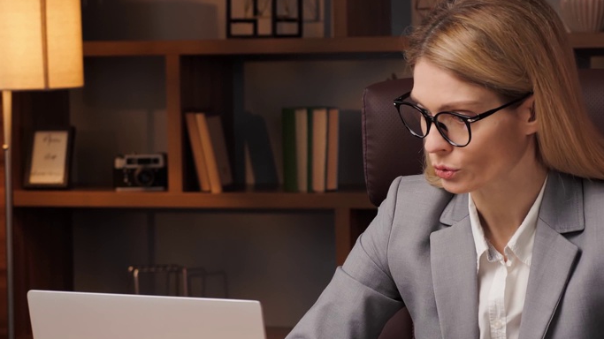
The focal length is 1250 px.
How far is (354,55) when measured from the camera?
11.6 feet

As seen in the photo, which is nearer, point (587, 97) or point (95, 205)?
point (587, 97)

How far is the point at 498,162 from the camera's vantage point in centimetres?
168

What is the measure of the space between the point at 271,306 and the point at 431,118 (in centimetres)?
211

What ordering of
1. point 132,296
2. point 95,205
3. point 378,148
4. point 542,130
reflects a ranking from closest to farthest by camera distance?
point 132,296, point 542,130, point 378,148, point 95,205

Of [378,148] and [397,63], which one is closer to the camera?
[378,148]

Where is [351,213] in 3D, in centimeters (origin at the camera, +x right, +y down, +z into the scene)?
(13, 11, 327)

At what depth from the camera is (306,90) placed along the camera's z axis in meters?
3.61

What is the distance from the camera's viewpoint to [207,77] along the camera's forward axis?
3.53m

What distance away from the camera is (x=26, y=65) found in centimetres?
313

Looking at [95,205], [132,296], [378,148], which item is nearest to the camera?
[132,296]

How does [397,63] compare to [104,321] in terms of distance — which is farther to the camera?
[397,63]

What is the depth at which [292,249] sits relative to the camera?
145 inches

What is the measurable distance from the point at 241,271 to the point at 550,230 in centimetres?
209

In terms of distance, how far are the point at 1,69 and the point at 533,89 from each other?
70.6 inches

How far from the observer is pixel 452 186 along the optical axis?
166 cm

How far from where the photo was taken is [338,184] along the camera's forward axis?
140 inches

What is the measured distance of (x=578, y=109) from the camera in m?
1.72

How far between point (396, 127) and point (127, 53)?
5.11ft

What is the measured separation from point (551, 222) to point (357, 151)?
1.85 meters

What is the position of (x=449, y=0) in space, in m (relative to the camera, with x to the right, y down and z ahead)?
(0.21, -0.24, 1.76)

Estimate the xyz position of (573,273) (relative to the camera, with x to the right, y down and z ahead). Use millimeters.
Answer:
(367, 141, 1686)

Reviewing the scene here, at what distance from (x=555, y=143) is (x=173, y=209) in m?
2.16
